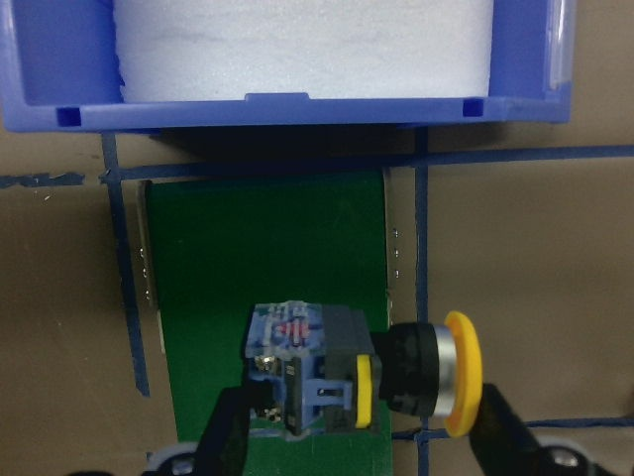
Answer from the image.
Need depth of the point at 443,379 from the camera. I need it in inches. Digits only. 5.5
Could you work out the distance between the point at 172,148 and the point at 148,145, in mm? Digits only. 18
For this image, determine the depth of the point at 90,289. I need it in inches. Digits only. 14.3
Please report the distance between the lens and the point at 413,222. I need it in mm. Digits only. 374
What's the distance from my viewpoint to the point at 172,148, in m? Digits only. 0.346
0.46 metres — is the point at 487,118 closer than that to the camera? yes
